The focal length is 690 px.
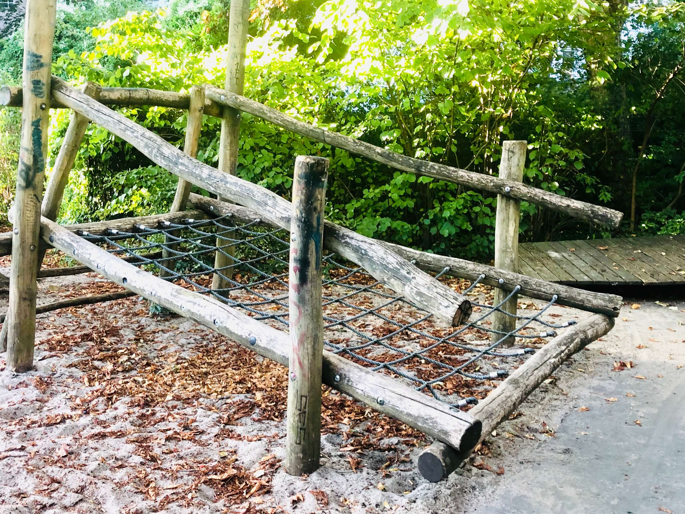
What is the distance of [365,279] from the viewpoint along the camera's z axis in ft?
22.6

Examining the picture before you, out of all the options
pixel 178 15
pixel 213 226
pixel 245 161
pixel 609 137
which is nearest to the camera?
pixel 213 226

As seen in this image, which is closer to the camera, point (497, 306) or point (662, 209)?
point (497, 306)

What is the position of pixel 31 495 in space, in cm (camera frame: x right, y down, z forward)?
(-123, 94, 270)

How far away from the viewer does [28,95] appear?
389cm

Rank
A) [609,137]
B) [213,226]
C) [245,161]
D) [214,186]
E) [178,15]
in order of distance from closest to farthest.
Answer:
[214,186] → [213,226] → [245,161] → [609,137] → [178,15]

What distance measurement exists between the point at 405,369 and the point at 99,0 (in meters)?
11.3

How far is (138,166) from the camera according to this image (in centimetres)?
709

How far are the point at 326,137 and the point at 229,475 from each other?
98.8 inches

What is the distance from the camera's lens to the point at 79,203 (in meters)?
7.25

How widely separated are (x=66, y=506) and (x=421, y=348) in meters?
2.80

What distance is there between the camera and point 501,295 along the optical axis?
14.9 feet

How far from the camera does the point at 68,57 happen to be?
626 centimetres

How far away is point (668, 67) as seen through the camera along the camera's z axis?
8171 millimetres

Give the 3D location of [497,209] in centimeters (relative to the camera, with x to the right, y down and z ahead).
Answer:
(99, -30, 447)

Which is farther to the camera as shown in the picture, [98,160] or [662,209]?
[662,209]

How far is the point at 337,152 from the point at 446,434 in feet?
15.4

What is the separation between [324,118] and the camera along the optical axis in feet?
22.6

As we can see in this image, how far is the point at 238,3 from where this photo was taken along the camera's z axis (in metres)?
5.30

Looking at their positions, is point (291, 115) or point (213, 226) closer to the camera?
point (213, 226)

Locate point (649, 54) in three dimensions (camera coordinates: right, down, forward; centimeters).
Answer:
(355, -234, 817)

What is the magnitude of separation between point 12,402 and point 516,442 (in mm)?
2614

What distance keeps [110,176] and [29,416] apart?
3.96m
